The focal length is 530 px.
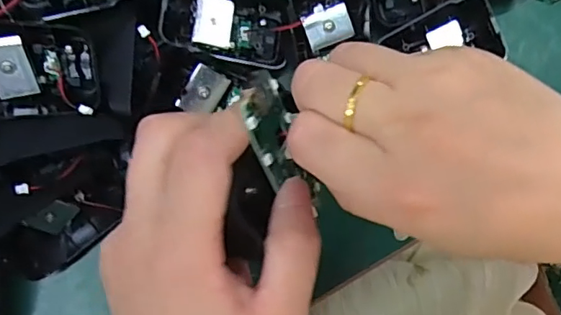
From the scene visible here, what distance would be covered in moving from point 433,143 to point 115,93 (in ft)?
0.63

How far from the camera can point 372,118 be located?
0.16 m

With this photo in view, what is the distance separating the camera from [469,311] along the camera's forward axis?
0.33 metres

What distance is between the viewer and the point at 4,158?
27.9cm

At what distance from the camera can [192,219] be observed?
172 mm

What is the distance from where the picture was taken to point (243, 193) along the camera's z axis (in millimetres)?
207

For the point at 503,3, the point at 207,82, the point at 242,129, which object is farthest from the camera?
the point at 503,3

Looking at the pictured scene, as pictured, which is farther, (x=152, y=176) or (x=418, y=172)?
(x=152, y=176)

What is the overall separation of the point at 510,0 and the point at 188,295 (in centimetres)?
28.7

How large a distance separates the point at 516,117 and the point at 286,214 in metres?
0.09

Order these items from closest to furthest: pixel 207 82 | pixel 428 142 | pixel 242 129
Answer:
pixel 428 142
pixel 242 129
pixel 207 82

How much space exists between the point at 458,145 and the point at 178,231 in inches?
3.57

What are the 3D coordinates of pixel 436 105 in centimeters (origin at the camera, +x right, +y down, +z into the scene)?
(4.5, -1.5, 15.0)

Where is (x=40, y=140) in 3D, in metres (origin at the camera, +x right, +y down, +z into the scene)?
(-0.119, -0.007, 0.288)

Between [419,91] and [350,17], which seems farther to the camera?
[350,17]

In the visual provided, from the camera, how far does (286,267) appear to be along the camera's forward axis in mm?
183

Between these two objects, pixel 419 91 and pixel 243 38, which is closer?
pixel 419 91

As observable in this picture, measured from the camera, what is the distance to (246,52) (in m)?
0.32

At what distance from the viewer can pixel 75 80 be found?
29.7cm

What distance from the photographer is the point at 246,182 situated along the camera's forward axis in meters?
0.21

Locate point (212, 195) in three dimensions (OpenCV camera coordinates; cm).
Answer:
(-2.2, 1.3, 17.5)

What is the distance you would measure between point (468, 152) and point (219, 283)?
9.1cm

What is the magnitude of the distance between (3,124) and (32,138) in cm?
1.8
